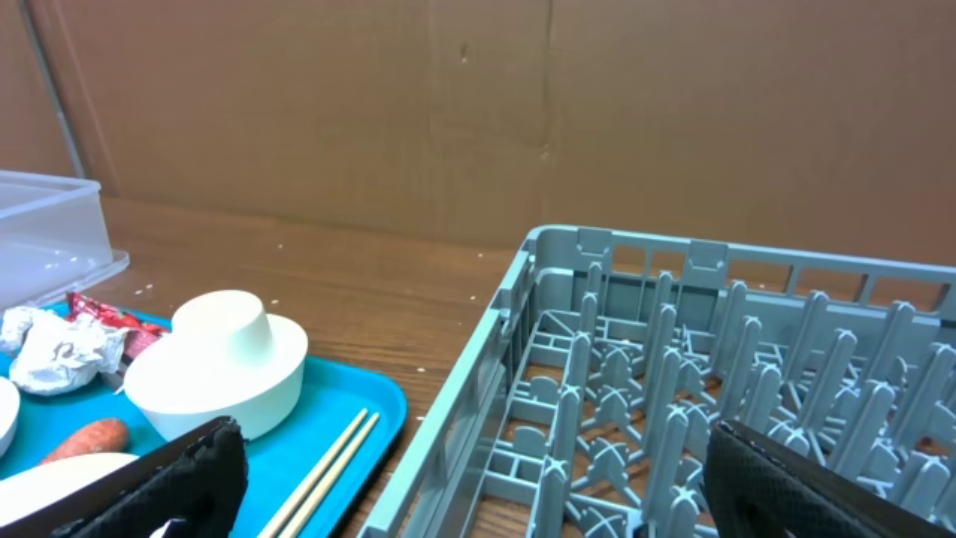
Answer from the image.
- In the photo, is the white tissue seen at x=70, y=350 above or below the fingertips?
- The white tissue seen at x=70, y=350 appears above the fingertips in the photo.
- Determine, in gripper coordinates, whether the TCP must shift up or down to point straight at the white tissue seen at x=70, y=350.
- It's down in the gripper's frame.
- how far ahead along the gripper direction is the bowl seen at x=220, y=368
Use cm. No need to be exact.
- I'd say 19 cm.
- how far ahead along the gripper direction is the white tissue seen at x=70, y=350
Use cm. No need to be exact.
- I'd say 24 cm.
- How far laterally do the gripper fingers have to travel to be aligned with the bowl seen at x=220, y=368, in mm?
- Looks like 170 mm left.
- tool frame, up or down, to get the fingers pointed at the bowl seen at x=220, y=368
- Move down.
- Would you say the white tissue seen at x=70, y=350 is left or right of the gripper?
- For the white tissue seen at x=70, y=350, it's left.
